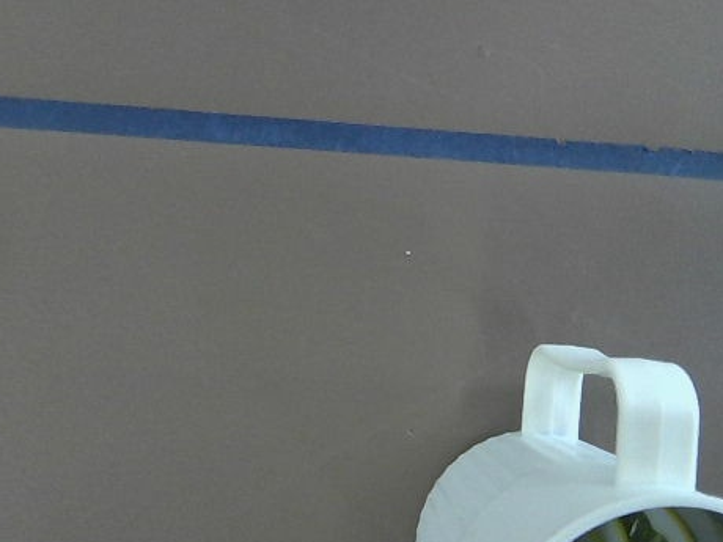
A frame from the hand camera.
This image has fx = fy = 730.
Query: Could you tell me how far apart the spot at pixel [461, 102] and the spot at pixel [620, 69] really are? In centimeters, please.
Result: Measured point to point, the spot at pixel [461, 102] and the spot at pixel [620, 69] are 5.7 centimetres apart.
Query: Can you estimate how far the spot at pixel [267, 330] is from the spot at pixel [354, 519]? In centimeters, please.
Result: Going straight from the spot at pixel [354, 519] to the spot at pixel [267, 330] covers 6.8 centimetres.
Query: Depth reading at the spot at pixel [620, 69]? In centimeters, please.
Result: Along the camera's viewing axis, the spot at pixel [620, 69] is 25.0 centimetres out.
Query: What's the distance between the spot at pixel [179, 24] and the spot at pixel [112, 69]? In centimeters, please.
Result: The 3D distance between the spot at pixel [179, 24] and the spot at pixel [112, 69] comes to 2.6 centimetres.
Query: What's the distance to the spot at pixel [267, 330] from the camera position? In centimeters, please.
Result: The depth of the spot at pixel [267, 330] is 23.7 centimetres.
